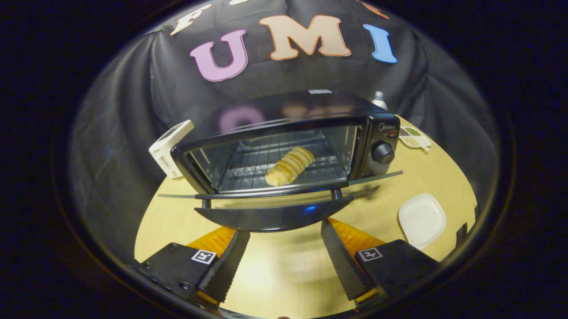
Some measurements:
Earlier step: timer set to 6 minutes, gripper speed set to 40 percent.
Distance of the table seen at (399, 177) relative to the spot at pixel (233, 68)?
Estimated: 765 mm.
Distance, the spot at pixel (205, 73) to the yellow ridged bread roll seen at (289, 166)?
About 682 mm apart.
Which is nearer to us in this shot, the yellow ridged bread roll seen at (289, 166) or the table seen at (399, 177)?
The yellow ridged bread roll, I think.
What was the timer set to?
The timer was set to 6 minutes.
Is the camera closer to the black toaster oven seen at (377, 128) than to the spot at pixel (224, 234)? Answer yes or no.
no
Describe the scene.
A black toaster oven with its door open sits on a pale wooden table, with a yellowish ridged bread-like item inside. A white dish is to the right, and two gripper fingers reach in from the bottom. Colorful letters hang on dark fabric behind the oven.
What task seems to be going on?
Using a toaster oven with bread
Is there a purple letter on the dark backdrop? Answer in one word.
Yes
